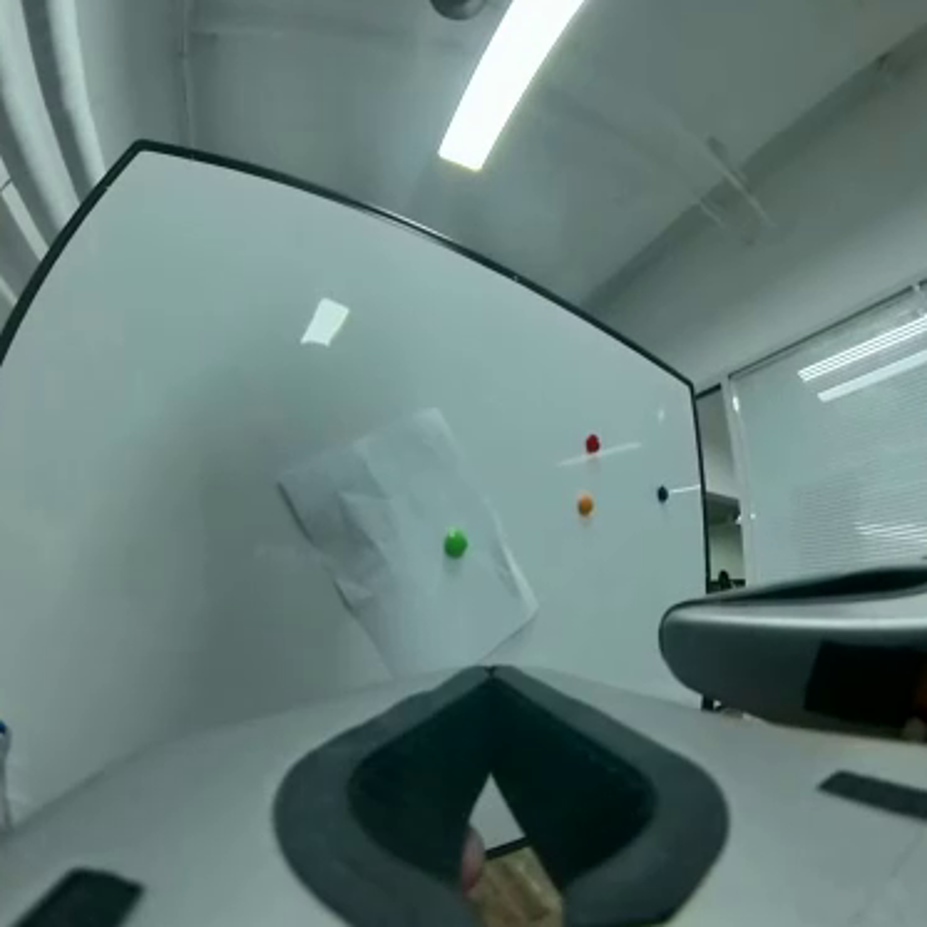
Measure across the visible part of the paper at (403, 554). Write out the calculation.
Physical size ≈ 20.5 cm
Edge pixels: (336, 588), (490, 511)
Size in pixels = sqrt((490 - 336)^2 + (588 - 511)^2) = 172 px
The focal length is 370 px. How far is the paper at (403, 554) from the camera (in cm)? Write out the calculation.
Depth = focal length * physical size / size in pixels = 370 * 20.5 / 172 = 44.1 cm
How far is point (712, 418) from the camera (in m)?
2.106
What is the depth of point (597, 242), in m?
2.185
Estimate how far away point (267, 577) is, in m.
0.328
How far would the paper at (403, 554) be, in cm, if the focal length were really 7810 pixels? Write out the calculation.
Depth = focal length * physical size / size in pixels = 7810 * 20.5 / 172 = 930.8 cm
